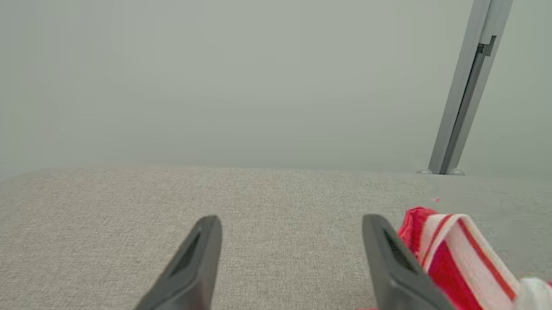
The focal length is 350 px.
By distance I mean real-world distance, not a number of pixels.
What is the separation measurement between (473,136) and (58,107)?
81.2 centimetres

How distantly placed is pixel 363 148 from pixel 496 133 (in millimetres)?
275

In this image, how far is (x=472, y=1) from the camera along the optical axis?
600 mm

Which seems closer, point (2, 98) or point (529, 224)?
point (529, 224)

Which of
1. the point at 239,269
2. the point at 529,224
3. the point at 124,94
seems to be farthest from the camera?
the point at 124,94

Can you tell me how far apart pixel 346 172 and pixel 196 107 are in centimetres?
37.4

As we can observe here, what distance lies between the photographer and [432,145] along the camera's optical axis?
2.317 feet

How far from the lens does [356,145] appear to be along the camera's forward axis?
0.708 meters

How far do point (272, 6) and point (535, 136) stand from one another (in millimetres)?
581

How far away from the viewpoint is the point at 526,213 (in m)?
0.329

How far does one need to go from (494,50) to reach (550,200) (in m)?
0.375

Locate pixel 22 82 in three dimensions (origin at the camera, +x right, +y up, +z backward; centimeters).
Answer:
(-46.0, 13.0, -68.2)

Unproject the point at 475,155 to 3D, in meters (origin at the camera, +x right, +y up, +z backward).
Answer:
(0.423, 0.000, -0.718)

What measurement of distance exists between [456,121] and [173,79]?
55.0 centimetres

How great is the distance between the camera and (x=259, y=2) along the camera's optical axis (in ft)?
2.020

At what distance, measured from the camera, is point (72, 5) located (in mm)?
627

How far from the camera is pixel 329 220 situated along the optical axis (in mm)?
310

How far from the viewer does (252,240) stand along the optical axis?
28.4 centimetres

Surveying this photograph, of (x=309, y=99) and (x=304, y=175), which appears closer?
(x=304, y=175)

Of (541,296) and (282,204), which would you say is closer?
(541,296)

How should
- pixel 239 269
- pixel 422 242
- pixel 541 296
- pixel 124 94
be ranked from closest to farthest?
pixel 541 296
pixel 422 242
pixel 239 269
pixel 124 94

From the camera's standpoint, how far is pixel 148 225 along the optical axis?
30.5 cm

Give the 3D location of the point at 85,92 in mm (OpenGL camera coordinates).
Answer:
(-347, 112, -684)
